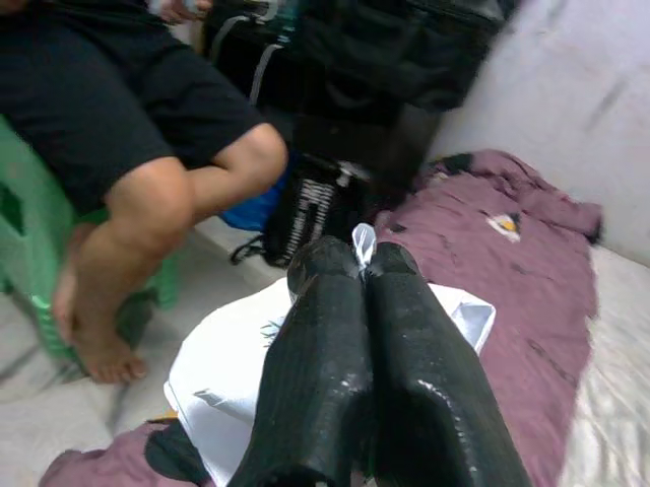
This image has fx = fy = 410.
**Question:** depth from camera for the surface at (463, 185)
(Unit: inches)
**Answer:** Roughly 43.2 in.

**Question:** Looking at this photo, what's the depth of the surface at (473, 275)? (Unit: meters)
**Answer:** 0.790 m.

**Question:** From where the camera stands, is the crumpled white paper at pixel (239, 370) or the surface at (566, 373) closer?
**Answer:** The crumpled white paper at pixel (239, 370), I think.

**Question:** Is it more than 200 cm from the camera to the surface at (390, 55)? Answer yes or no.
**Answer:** no

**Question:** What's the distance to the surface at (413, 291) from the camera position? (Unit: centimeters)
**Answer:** Close to 7.1 cm.

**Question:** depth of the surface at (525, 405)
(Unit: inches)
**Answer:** Close to 21.6 in.

